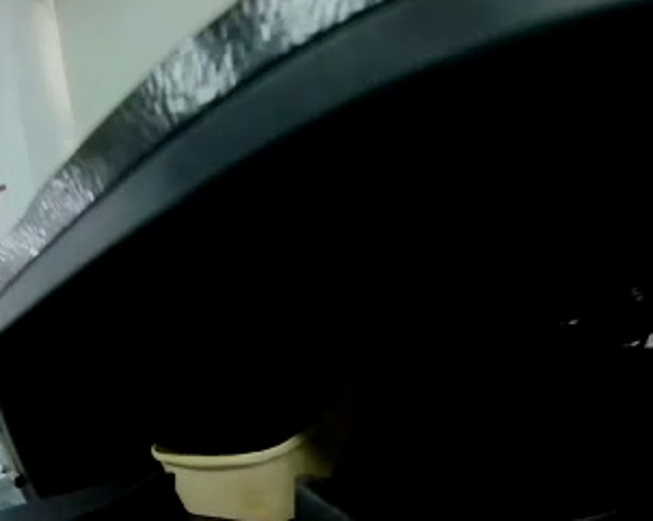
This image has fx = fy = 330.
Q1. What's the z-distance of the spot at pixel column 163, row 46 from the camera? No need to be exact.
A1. 32 inches.

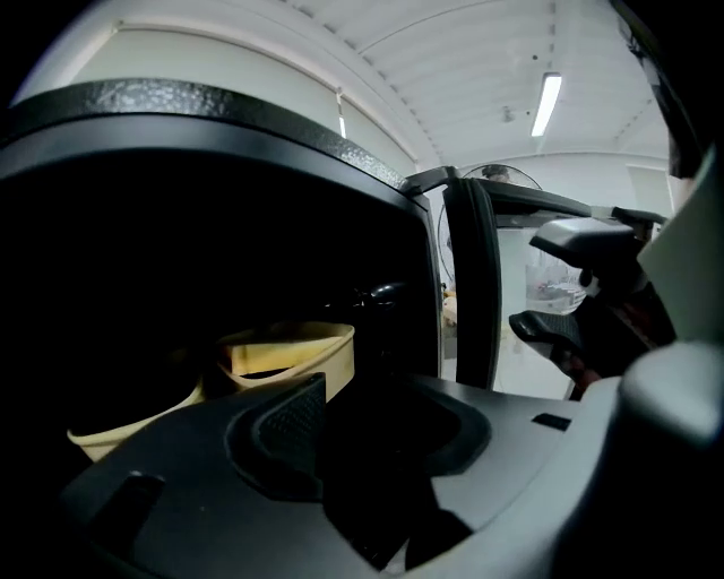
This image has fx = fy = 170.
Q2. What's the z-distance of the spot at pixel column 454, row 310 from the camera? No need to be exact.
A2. 62 inches.

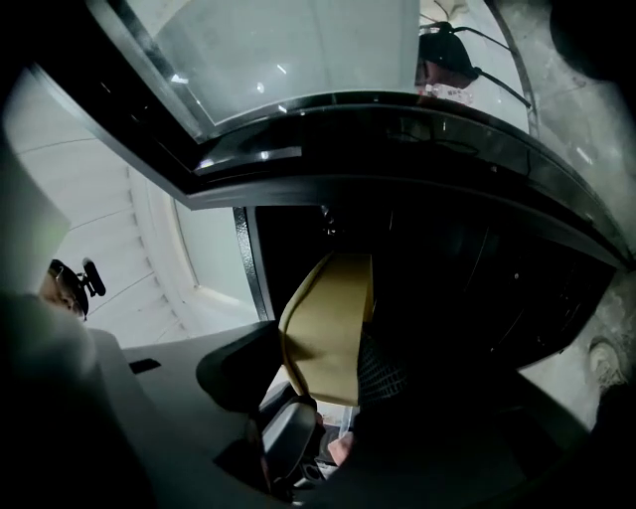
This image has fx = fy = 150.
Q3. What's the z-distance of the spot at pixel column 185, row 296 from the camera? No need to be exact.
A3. 52 inches.

